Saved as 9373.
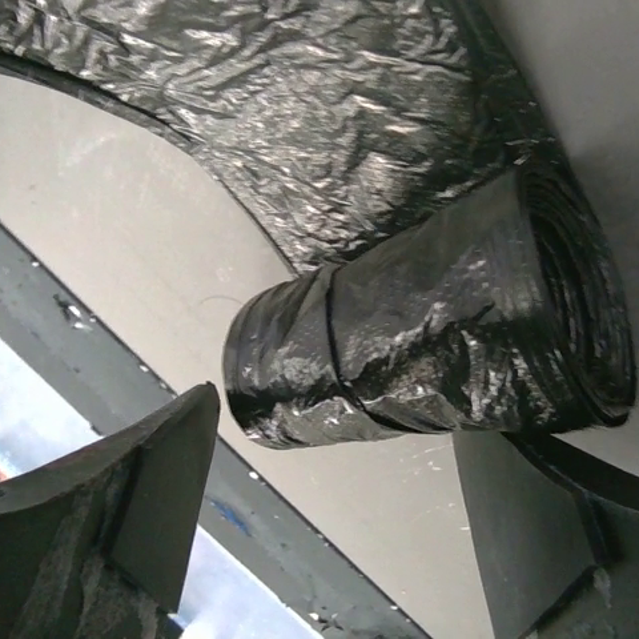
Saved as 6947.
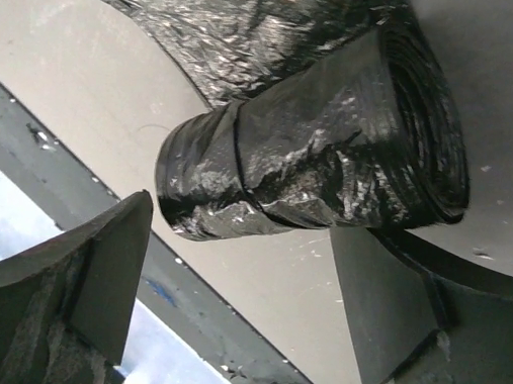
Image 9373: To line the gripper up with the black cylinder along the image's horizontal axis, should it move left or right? Right
